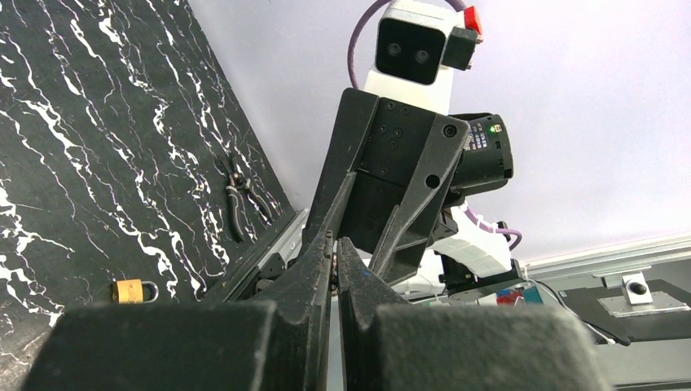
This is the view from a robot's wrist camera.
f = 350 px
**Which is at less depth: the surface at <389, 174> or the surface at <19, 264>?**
the surface at <389, 174>

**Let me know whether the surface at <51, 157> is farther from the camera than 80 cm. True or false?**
false

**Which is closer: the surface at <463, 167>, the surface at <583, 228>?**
the surface at <463, 167>

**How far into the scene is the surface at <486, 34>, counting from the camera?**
62.1 cm

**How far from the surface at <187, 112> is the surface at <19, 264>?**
35.5 cm

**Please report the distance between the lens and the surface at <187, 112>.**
62.3 cm

